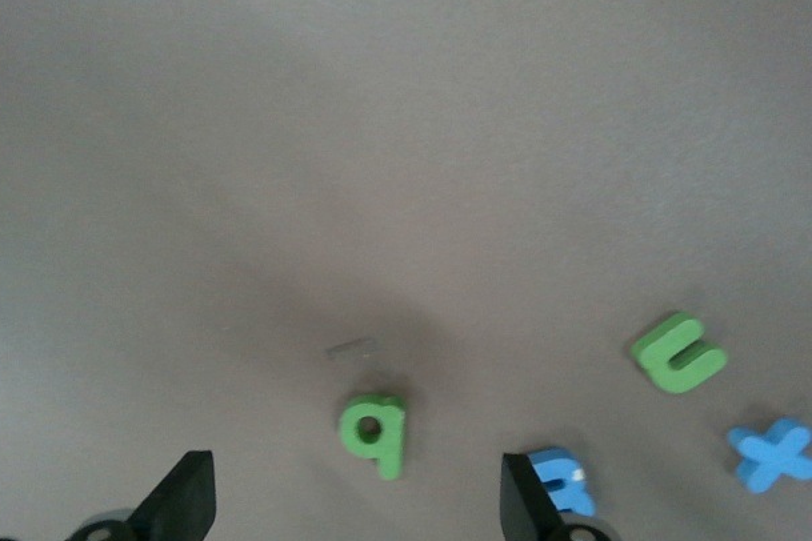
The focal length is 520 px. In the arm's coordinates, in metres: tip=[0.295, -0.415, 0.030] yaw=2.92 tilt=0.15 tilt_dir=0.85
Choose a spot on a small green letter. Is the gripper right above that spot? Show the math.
Small green letter: at (368, 444)
Where the gripper would land: (370, 430)
Gap right in the picture ≈ 0.000 m
Gap up in the picture ≈ -0.004 m
Picture right, in the arm's axes = (cos(yaw), sin(yaw)) = (cos(2.92), sin(2.92)) = (-0.976, 0.220)
Picture up, in the arm's axes = (-sin(yaw), cos(yaw)) = (-0.220, -0.976)
Move = gap right · picture right + gap up · picture up = 0.000 · (-0.976, 0.220) + (-0.004) · (-0.220, -0.976) = (0.001, 0.004) m
Target = tip + move = (0.295, -0.415) + (0.001, 0.004) = (0.296, -0.411) m
Length of the move = √(0.001² + 0.004²) = 0.004 m
Lined up (within 0.02 m)? 0.004 < 0.02, so yes
